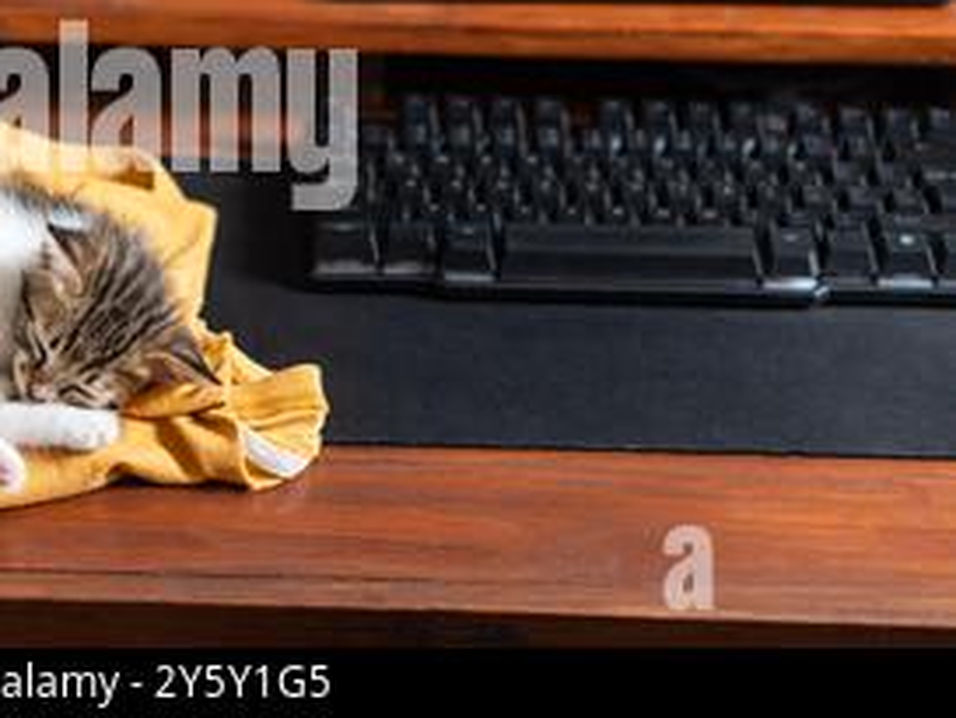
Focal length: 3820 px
What is the true length of the keyboard key located at (632, 257), not its size in pixels?
1: 0.1 ft
2: 0.6 ft
3: 0.4 ft
4: 0.2 ft
Answer: 3
